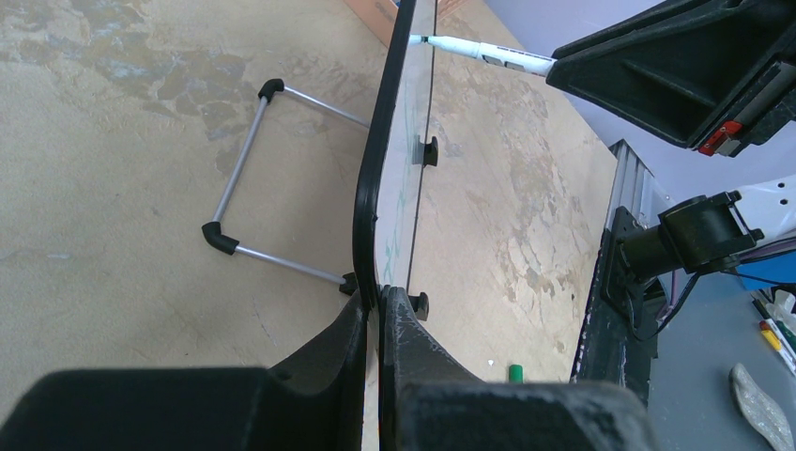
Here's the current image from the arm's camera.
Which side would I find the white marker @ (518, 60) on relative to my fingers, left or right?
right
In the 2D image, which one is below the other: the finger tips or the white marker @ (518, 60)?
the finger tips
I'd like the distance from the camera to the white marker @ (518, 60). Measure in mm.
around 219 millimetres
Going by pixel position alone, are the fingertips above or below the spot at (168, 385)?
above
